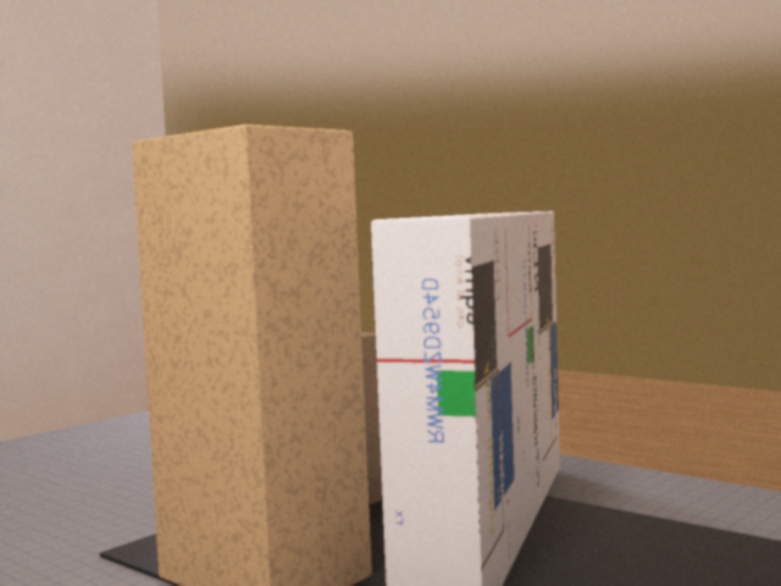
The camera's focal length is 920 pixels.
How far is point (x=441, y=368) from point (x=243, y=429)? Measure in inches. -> 3.4
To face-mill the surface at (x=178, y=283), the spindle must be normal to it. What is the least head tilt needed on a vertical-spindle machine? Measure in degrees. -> 90
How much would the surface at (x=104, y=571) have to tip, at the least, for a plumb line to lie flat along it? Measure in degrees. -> 90
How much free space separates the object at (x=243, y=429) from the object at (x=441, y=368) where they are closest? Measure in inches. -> 0.8
